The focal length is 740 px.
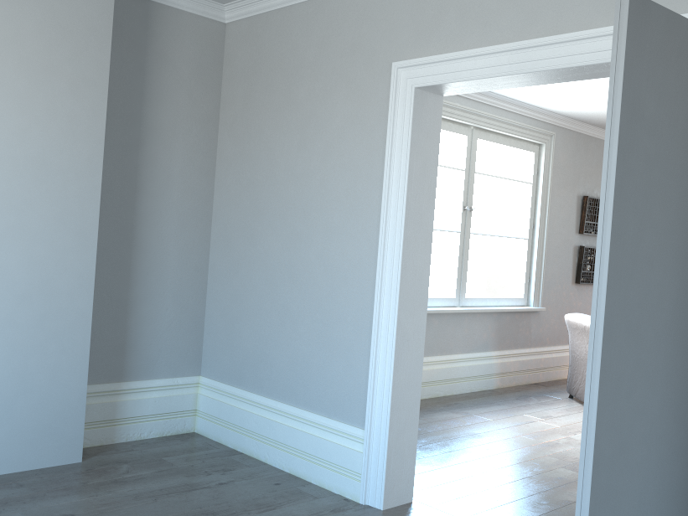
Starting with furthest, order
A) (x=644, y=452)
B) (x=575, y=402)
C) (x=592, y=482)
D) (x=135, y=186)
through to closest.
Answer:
1. (x=575, y=402)
2. (x=135, y=186)
3. (x=644, y=452)
4. (x=592, y=482)

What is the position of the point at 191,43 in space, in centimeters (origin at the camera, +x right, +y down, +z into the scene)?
(-96, -134, 462)

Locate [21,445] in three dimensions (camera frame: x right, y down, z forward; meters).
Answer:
(-1.65, 0.96, 3.77)

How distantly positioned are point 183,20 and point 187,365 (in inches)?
85.6

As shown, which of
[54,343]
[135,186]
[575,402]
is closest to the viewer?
[54,343]

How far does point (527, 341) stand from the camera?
7.57 meters

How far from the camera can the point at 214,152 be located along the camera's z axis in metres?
4.79

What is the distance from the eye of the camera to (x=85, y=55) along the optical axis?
386 centimetres

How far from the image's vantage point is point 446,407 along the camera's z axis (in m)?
6.13

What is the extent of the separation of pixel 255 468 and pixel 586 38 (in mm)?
2772

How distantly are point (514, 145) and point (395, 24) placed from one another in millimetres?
3791

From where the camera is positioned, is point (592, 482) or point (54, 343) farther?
point (54, 343)

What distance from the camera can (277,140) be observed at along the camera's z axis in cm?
436

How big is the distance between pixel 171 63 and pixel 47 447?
2340mm

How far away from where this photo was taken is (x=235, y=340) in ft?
15.0

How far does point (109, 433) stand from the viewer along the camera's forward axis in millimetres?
4365

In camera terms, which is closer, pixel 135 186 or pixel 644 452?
pixel 644 452

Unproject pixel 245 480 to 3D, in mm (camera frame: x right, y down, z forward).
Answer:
(-518, 1174, 3925)

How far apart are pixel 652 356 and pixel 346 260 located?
74.0 inches

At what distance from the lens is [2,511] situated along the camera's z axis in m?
3.25

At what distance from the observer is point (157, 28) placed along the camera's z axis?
4.44 metres

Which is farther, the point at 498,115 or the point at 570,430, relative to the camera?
the point at 498,115

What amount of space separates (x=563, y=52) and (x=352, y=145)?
4.09 ft
